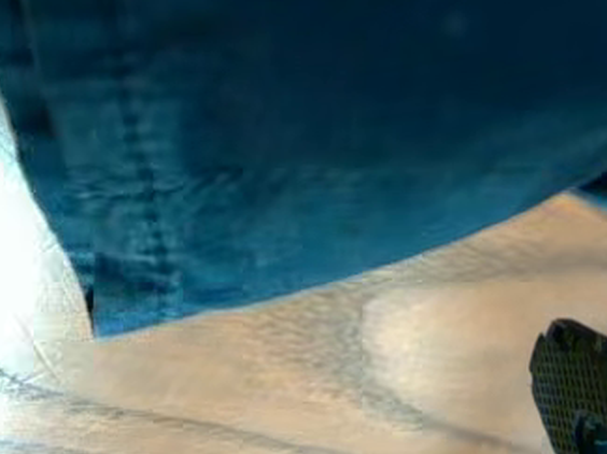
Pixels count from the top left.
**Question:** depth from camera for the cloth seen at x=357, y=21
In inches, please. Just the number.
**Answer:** 3.7

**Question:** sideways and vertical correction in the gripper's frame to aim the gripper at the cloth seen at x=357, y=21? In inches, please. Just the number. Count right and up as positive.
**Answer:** [0.7, 1.9]

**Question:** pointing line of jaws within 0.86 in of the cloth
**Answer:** No.

